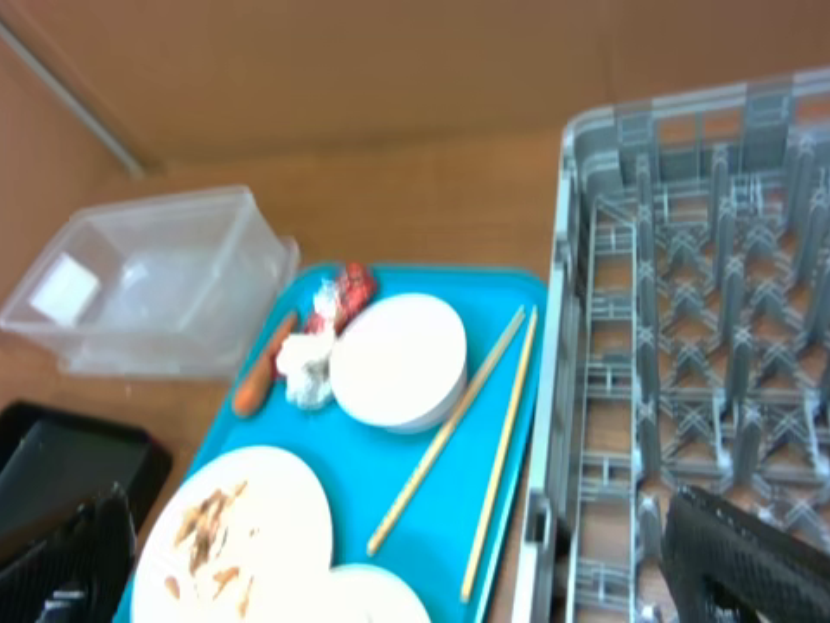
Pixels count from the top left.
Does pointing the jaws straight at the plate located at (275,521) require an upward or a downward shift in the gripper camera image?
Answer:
Down.
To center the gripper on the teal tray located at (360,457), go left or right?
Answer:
Left.
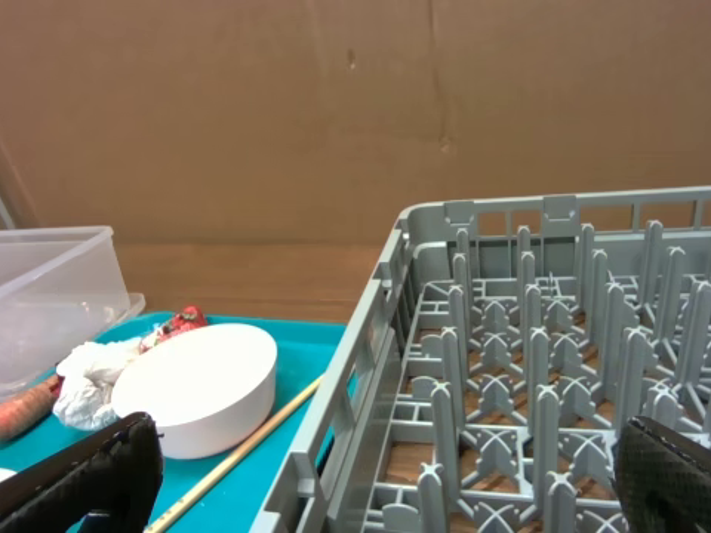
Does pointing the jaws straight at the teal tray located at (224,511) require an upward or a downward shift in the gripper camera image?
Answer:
Down.
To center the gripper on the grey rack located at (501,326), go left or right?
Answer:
Right.
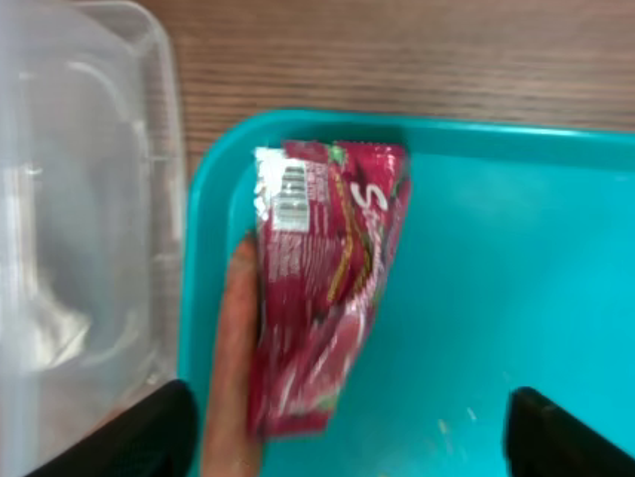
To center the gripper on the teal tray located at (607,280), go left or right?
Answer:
Right.
